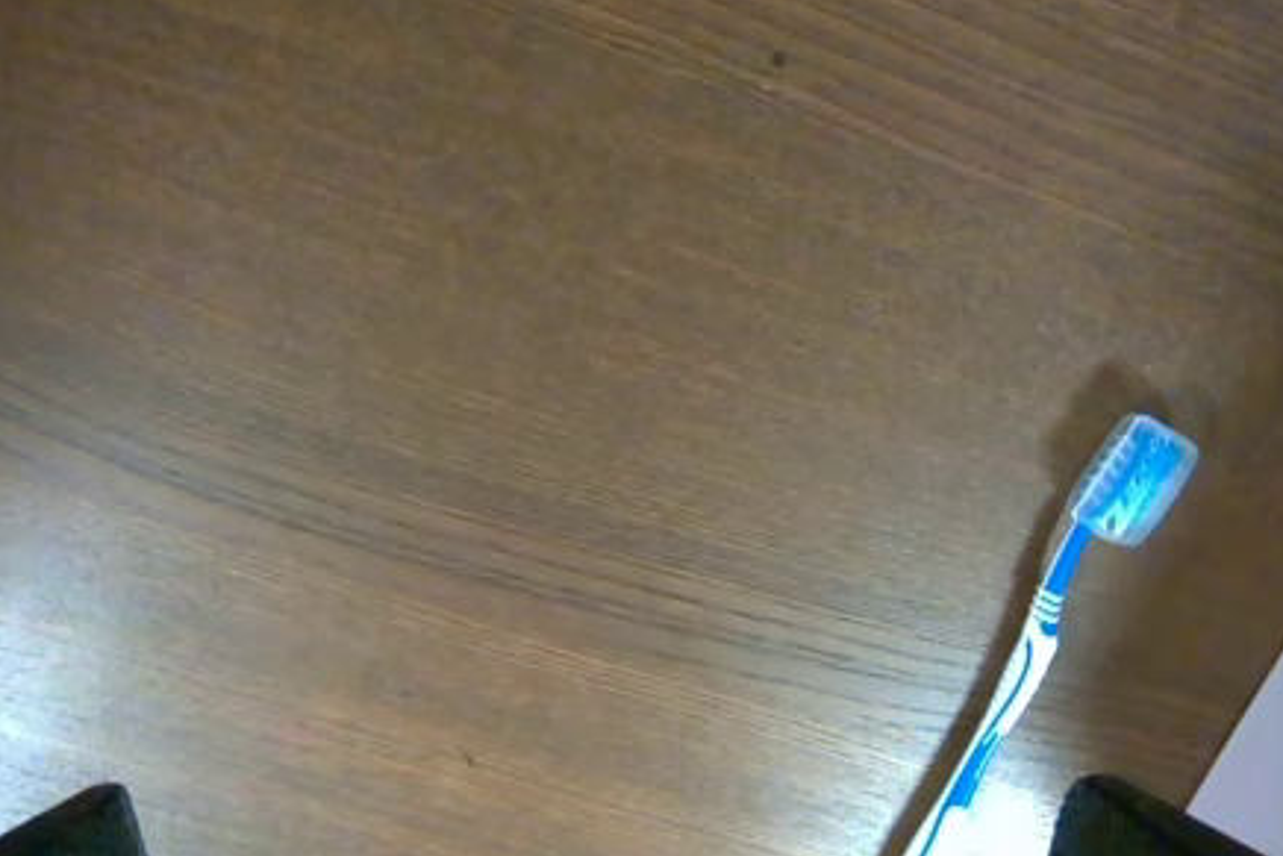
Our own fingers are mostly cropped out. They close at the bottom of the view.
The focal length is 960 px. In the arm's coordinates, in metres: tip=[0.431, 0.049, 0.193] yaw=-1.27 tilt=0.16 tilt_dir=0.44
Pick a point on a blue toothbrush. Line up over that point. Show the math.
Blue toothbrush: pixel (1134, 475)
Spot straight below the gripper: (624, 410)
Offset right in the picture ≈ 0.149 m
Offset up in the picture ≈ -0.014 m
Picture right, in the arm's axes = (cos(yaw), sin(yaw)) = (cos(-1.27), sin(-1.27)) = (0.296, -0.955)
Picture up, in the arm's axes = (-sin(yaw), cos(yaw)) = (0.955, 0.296)
Move = offset right × picture right + offset up × picture up = 0.149 × (0.296, -0.955) + (-0.014) × (0.955, 0.296) = (0.031, -0.146) m
Target = tip + move = (0.431, 0.049) + (0.031, -0.146) = (0.462, -0.097) m
Length of the move = √(0.031² + (-0.146)²) = 0.149 m
Lined up before moving (within 0.02 m)? 0.149 ≥ 0.02, so no
